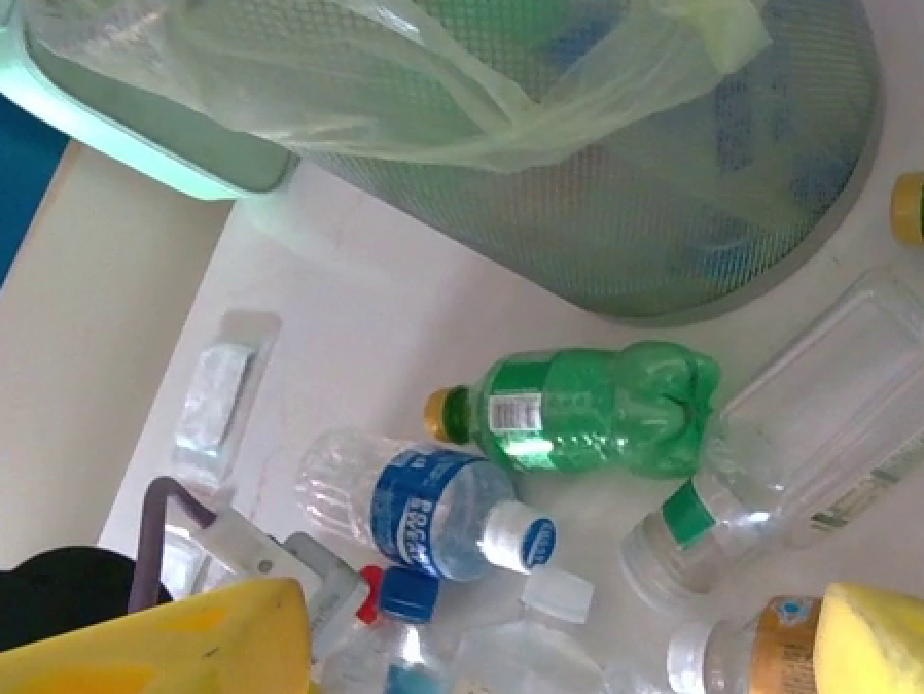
Q: If I poke the bin @ 719,147 on its left side, will it slide toward the centre of the photo?
A: no
Q: Counting pixel columns from the left edge, does the crushed green bottle @ 597,404 sit in a higher-numbered column than the blue-labelled bottle @ 424,507?
A: yes
Q: If the blue-labelled bottle @ 424,507 were shoved sideways into the crushed green bottle @ 597,404, which side of the blue-labelled bottle @ 424,507 would take the hit, left or right, as the camera sees it?
A: right
